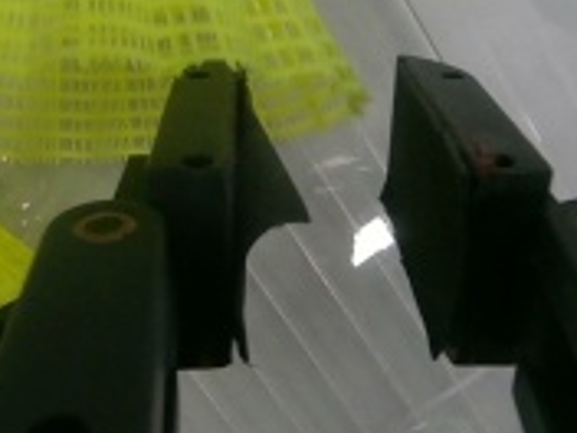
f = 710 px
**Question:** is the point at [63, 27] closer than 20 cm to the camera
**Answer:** yes

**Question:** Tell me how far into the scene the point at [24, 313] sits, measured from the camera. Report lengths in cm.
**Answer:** Estimated at 6.5 cm.

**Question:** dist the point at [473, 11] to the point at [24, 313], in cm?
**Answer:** Approximately 9.8 cm.

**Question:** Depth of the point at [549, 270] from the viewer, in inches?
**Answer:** Close to 3.0 in.

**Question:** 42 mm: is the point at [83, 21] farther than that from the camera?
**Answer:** yes

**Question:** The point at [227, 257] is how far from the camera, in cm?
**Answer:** 8.1 cm from the camera.

